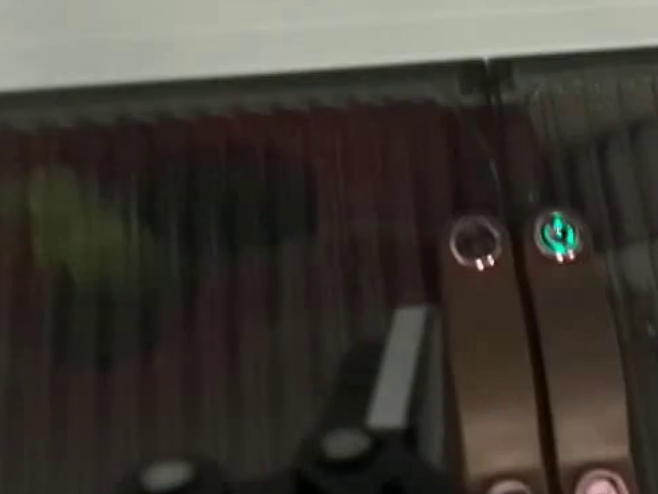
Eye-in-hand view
Q: Guess how far point (657, 372) is from the lens. Answer in inches. Leave out the unit.
A: 11.0
Q: Need depth of point (28, 96) from the camera. Answer in inches. Leave out the unit.
A: 13.0
Q: Estimate the camera's range to point (446, 160). Answer in inches. Leave out the unit.
A: 12.2
Q: Checking: how far is point (174, 124) from my camera right now? Answer in inches. Leave out the unit.
A: 12.8
Q: Determine whether point (140, 101) is located at a distance greater than 7 in from the camera.
A: Yes
Q: If I drew a straight line from point (446, 160) to point (158, 128), how long would it be? Answer in inches. Leave out the unit.
A: 3.6
Q: What depth does the camera see point (374, 318) at? Answer in inches. Leave out the unit.
A: 11.6
